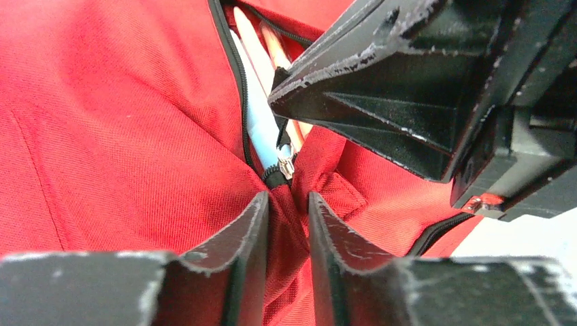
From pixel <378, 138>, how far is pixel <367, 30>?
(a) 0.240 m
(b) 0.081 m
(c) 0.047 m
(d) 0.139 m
c
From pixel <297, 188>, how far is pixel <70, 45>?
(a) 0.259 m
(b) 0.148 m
b
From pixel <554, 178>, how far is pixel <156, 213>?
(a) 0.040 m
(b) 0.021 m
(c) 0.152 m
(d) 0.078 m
c
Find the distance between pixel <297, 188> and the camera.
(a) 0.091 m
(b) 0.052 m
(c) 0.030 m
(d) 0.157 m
d
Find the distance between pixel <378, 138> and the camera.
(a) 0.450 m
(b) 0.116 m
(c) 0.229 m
b
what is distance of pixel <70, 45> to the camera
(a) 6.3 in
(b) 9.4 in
a
